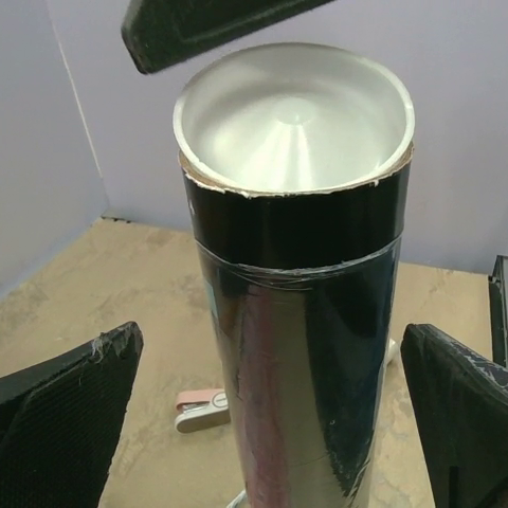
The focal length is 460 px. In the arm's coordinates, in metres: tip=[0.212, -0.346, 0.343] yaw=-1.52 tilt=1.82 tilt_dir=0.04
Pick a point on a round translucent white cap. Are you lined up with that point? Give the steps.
Round translucent white cap: at (293, 113)
Where the gripper would land if lowered vertically: (281, 335)
Error right in the picture ≈ 0.007 m
Error up in the picture ≈ 0.028 m
Picture right, in the arm's axes = (cos(yaw), sin(yaw)) = (cos(-1.52), sin(-1.52)) = (0.051, -0.999)
Picture up, in the arm's axes = (-sin(yaw), cos(yaw)) = (0.999, 0.051)
Move = error right × picture right + error up × picture up = 0.007 × (0.051, -0.999) + 0.028 × (0.999, 0.051) = (0.028, -0.006) m
Target = tip + move = (0.212, -0.346) + (0.028, -0.006) = (0.240, -0.352) m
Length of the move = √(0.028² + (-0.006)²) = 0.029 m
Lined up (within 0.02 m)? 0.029 ≥ 0.02, so no
